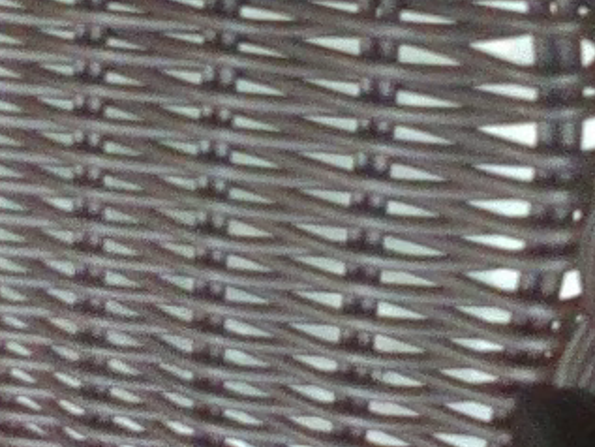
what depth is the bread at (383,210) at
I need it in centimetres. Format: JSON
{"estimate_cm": null}
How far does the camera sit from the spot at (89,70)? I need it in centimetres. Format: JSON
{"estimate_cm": 19.6}
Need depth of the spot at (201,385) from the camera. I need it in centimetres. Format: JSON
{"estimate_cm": 20.8}
